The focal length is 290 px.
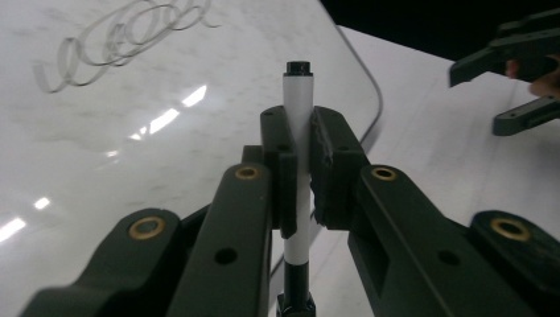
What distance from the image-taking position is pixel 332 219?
90 millimetres

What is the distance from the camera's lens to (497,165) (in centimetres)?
30.7

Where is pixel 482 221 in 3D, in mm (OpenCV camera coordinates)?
(46, 14, 65)

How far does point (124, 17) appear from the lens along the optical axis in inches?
7.18

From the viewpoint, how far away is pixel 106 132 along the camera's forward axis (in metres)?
0.16

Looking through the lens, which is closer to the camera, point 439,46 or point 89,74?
point 89,74

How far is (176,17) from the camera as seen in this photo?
7.95 inches

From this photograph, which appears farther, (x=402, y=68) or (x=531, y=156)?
(x=402, y=68)

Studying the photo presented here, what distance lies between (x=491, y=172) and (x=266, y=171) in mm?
317

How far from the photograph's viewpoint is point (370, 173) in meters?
0.08

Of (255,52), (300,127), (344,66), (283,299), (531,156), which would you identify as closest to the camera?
(300,127)

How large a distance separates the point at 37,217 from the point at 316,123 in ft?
0.47

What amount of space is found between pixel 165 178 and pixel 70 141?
5.2 cm

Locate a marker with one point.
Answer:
(297,132)

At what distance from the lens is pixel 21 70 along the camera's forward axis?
14.7 cm

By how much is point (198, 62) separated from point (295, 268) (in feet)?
0.52

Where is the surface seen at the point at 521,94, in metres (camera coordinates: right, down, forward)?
(0.329, -0.088, 0.389)

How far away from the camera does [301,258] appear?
113 mm
